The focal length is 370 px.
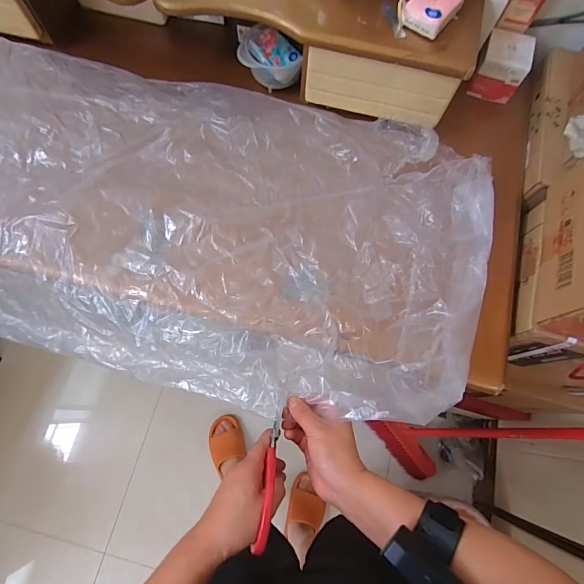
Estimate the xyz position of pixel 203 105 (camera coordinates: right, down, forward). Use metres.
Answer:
(-0.140, -0.293, 0.585)

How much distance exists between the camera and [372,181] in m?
0.581

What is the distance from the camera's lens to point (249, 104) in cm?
58.2

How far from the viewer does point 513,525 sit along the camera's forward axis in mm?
978

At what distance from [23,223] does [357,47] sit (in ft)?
1.688

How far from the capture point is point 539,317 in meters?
0.504

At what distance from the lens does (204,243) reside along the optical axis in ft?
1.770

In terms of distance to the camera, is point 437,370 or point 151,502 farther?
point 151,502

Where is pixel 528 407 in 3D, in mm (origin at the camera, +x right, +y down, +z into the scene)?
(607, 297, 946)

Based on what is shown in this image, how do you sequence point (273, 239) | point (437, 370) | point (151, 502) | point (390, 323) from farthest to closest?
point (151, 502), point (273, 239), point (390, 323), point (437, 370)

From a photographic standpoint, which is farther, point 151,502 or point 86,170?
point 151,502

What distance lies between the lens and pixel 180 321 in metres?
0.499

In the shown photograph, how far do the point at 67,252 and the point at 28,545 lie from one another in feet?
4.795

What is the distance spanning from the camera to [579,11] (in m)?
0.599

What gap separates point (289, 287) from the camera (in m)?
0.515

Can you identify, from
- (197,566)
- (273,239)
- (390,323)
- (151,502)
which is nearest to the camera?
(197,566)

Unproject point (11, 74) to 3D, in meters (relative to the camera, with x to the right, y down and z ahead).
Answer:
(-0.444, -0.344, 0.585)

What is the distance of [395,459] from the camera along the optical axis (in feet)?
3.908

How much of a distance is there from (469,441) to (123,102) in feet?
4.209

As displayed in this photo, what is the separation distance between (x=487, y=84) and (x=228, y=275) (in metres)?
0.536

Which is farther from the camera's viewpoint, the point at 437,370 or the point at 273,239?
the point at 273,239

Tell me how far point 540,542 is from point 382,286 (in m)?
0.872

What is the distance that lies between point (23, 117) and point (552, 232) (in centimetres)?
79.5
